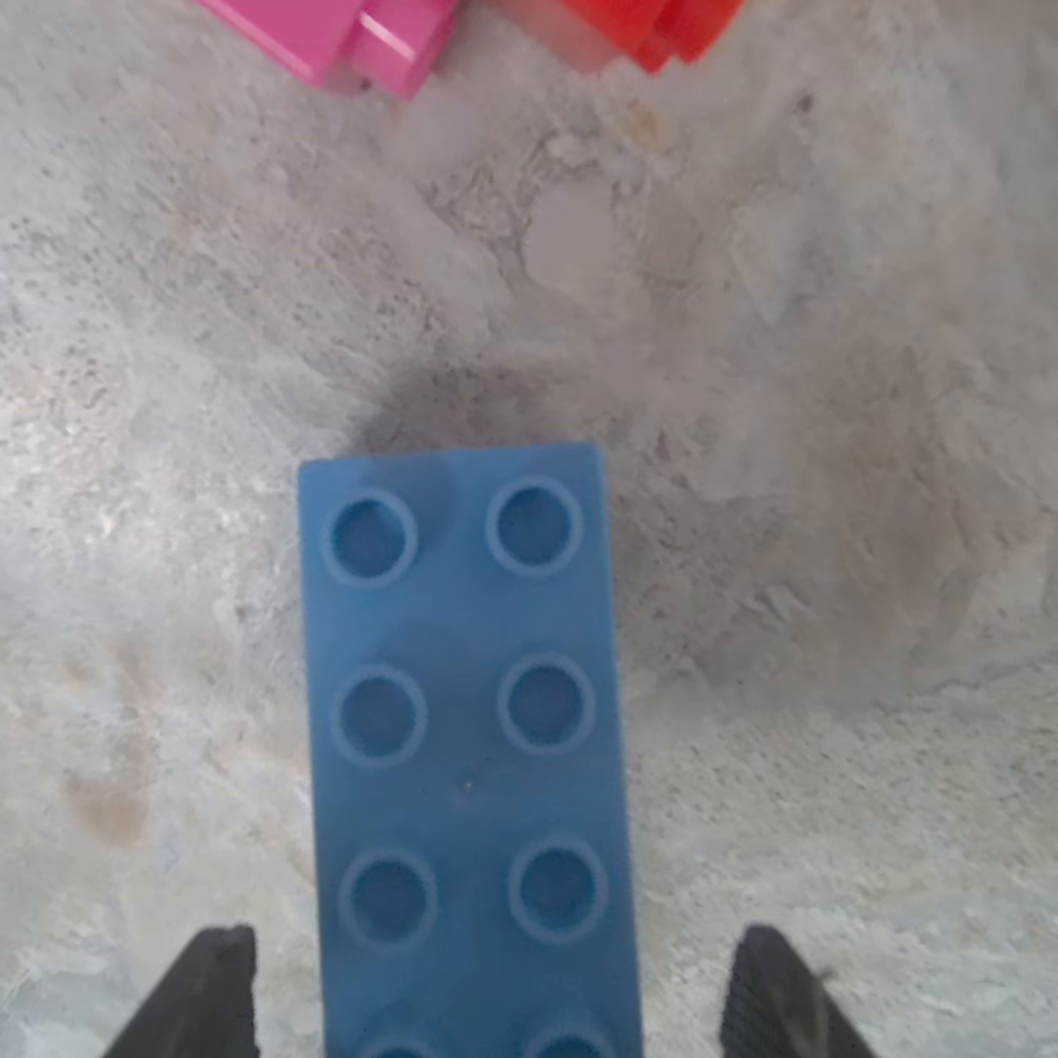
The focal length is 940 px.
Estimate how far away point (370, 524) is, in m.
0.092
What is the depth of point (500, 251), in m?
0.110
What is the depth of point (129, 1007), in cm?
13.9
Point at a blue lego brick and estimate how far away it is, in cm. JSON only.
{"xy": [480, 979], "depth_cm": 8.8}
